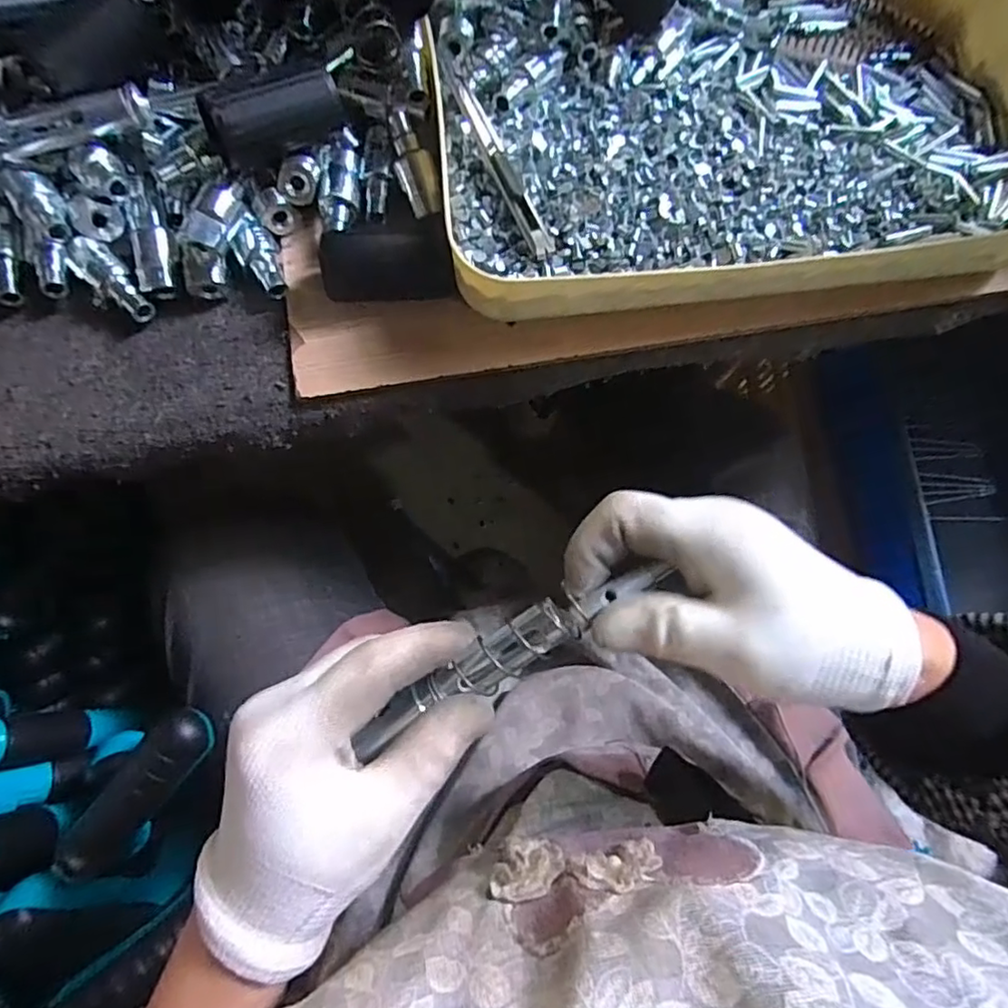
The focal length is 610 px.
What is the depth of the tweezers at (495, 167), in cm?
30.3
